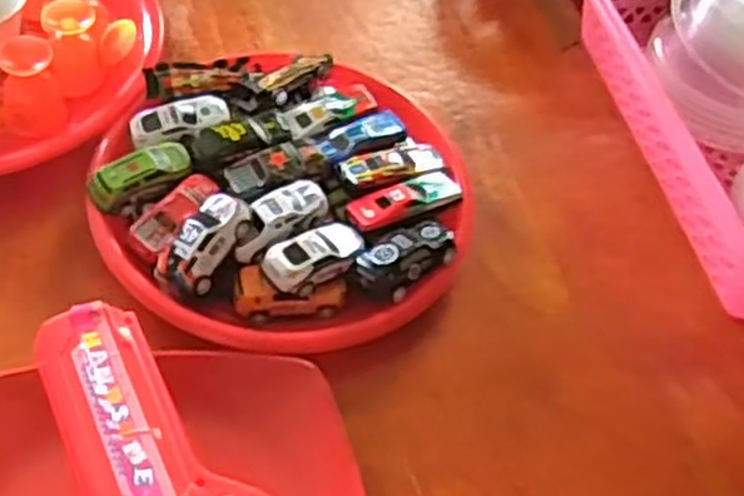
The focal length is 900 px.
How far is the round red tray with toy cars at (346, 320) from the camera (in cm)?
55.3
